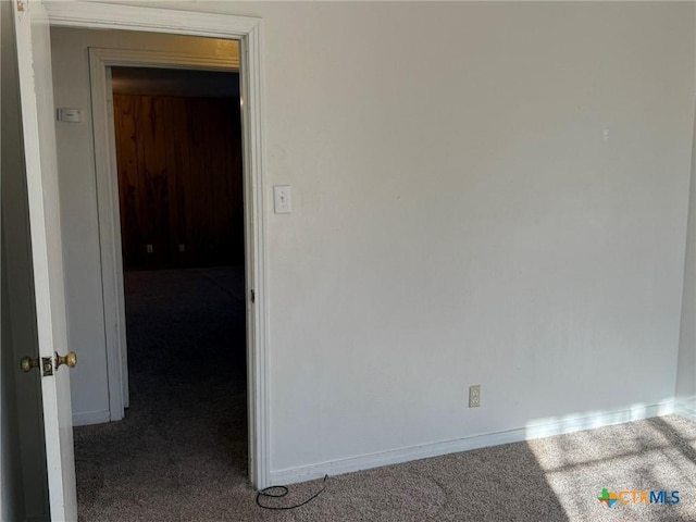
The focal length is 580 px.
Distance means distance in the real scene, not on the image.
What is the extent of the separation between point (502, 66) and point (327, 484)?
6.78 ft

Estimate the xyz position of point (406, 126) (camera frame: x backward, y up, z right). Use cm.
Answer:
(-254, 59, 26)

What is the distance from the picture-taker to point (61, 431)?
1830mm

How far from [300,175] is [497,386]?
4.80 feet

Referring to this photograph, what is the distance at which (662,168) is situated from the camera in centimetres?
311

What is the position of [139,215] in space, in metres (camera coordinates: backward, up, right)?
(-8.06, 0.63, -2.91)

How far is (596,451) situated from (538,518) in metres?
0.77

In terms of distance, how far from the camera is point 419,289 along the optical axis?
2.68 m

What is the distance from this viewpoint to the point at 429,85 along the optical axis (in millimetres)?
2555

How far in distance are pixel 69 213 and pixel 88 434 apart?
1.18m

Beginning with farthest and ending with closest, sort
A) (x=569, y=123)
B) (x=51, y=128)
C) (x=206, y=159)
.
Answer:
(x=206, y=159) → (x=569, y=123) → (x=51, y=128)

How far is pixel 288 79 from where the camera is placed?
2350 mm

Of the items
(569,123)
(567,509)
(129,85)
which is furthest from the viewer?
(129,85)

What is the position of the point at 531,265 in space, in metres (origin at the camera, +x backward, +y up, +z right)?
(-2.88, -0.02, 0.92)

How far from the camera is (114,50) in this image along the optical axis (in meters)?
3.08

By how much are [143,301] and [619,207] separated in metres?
4.89

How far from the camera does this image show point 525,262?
2.87 meters

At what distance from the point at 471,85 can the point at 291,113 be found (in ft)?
2.81

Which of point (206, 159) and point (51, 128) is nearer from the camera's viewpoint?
point (51, 128)

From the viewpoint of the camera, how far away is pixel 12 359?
2.01m

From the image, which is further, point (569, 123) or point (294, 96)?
point (569, 123)

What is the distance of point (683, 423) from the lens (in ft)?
10.6

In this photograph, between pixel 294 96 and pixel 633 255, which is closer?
pixel 294 96
